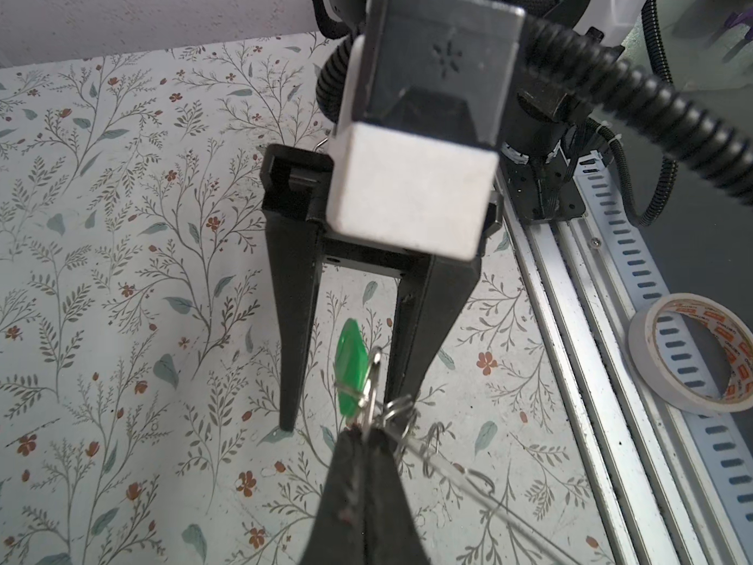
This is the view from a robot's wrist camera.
Question: In a horizontally flipped copy of this photo, which side would the green-tagged key at [351, 354] be on compared with the tape roll, left or right?
Answer: right

Question: Swiping on a touchscreen showing this image from the green-tagged key at [351, 354] straight over to the tape roll, would the swipe go right or left?
Answer: right

